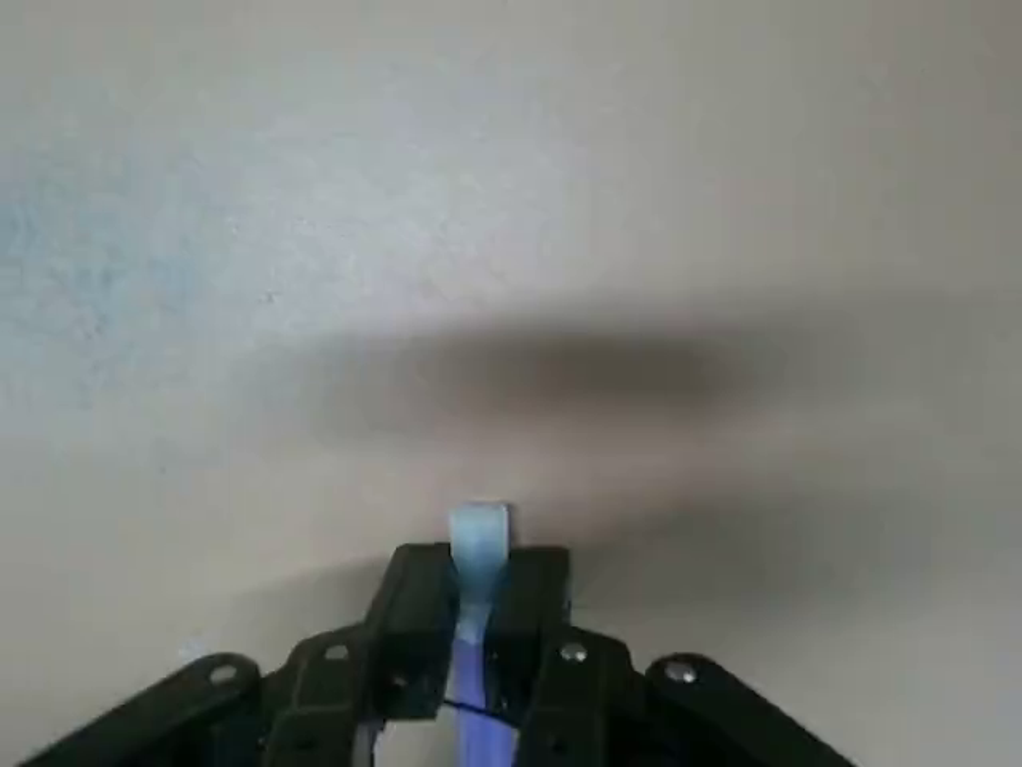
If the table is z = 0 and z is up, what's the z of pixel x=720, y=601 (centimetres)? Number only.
0.0
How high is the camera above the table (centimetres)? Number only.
16.4
